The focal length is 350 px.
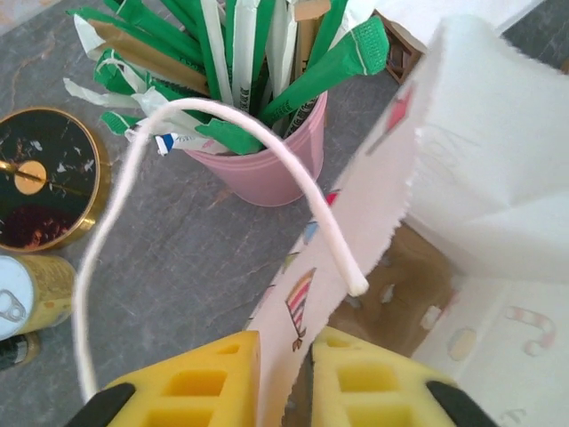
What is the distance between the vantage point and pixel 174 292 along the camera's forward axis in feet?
1.16

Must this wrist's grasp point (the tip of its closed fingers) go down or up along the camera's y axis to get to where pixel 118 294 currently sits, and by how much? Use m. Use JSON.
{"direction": "down", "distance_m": 0.048}

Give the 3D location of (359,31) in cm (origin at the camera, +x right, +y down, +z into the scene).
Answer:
(2.3, -5.4, 10.2)

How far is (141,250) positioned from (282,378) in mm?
316

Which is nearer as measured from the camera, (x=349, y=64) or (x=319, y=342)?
(x=319, y=342)

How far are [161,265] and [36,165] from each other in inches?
6.73

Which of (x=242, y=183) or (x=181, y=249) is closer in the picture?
(x=242, y=183)

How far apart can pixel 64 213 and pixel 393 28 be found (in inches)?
14.29

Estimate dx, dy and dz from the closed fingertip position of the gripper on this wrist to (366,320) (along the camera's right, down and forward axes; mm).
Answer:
(72, 55, 199)

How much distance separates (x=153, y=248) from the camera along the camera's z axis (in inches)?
14.21

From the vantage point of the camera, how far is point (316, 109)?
0.665 ft

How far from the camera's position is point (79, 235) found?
0.37 m

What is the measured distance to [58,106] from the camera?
395 mm

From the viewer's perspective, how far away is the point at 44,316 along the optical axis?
32.2 cm

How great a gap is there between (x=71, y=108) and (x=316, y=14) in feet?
1.16

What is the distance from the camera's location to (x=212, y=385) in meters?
0.07

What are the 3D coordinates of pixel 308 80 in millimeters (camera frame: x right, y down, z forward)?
(12, -57, 148)

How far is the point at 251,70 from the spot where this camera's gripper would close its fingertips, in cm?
15.6

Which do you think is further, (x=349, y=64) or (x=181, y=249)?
(x=181, y=249)

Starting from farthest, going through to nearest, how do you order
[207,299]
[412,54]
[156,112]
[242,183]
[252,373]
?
[207,299], [412,54], [242,183], [156,112], [252,373]

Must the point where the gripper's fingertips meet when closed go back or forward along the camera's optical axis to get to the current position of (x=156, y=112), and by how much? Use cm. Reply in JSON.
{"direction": "forward", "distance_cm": 4.9}

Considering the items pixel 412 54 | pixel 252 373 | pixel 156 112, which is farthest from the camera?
pixel 412 54

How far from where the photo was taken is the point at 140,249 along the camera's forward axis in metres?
0.36

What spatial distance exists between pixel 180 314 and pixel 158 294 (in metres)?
0.03

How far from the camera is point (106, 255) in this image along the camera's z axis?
1.199ft

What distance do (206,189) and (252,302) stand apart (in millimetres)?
124

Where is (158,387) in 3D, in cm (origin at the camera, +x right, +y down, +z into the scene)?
(-2.2, 3.1, 6.3)
